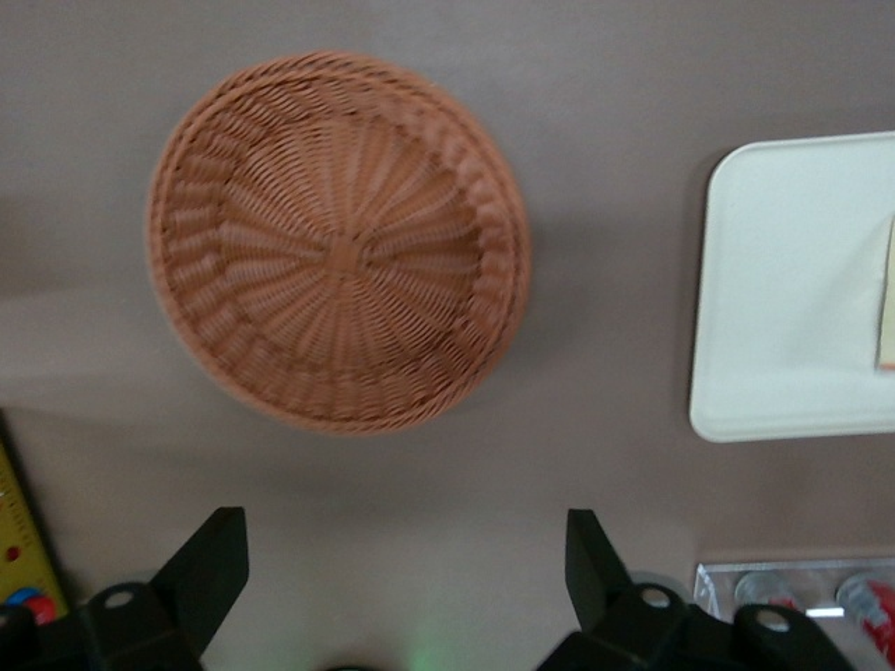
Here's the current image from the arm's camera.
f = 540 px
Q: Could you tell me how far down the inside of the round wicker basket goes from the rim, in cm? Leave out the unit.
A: 5
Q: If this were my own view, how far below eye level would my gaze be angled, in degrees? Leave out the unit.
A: 69
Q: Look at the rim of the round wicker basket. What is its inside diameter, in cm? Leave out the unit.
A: 27
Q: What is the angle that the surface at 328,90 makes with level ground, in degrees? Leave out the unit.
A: 64
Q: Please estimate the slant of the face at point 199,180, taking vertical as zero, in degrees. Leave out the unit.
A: 29
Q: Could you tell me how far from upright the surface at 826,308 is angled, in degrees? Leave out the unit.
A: 89
